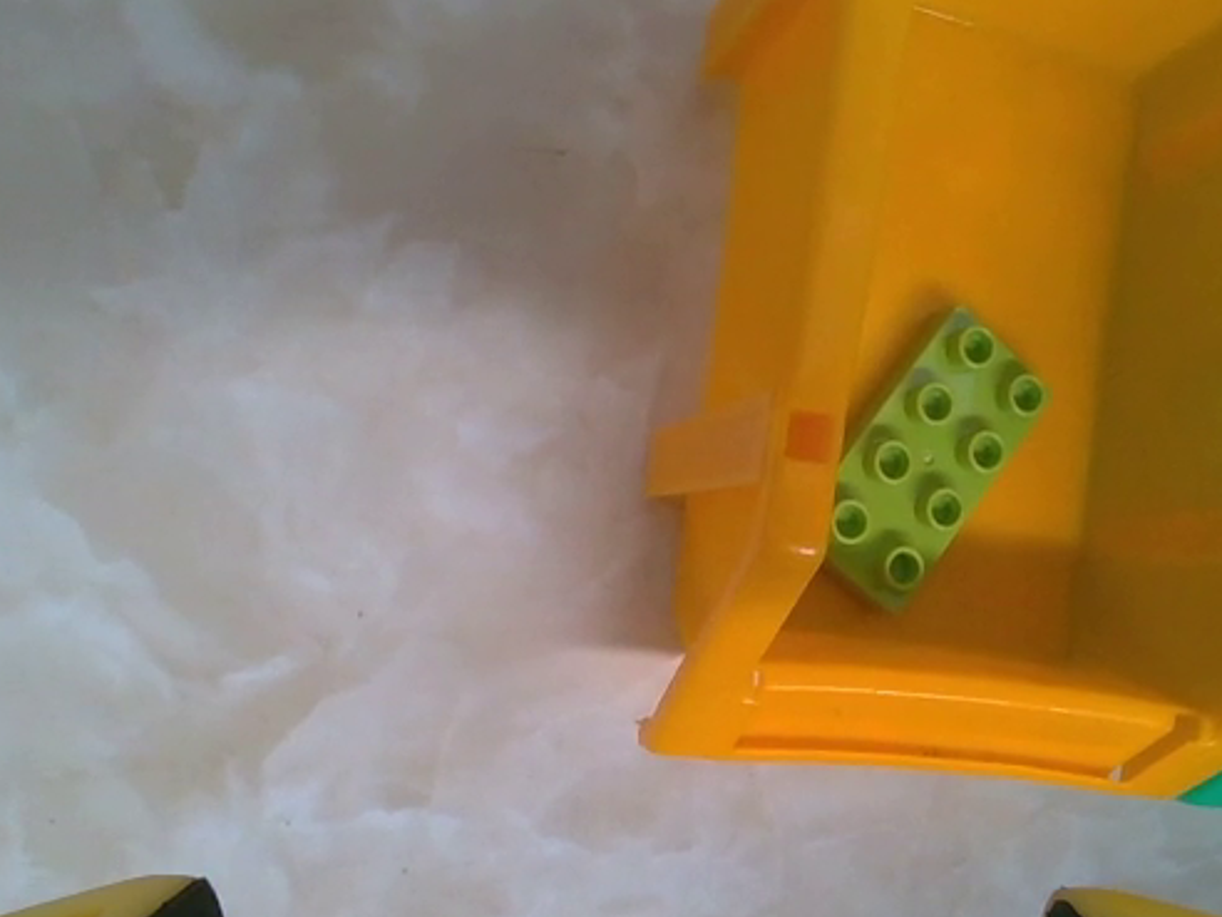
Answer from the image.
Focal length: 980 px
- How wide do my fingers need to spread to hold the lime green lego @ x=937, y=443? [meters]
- around 0.03 m
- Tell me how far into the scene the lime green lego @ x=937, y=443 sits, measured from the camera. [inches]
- around 8 in
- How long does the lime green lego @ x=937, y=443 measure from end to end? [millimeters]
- around 64 mm
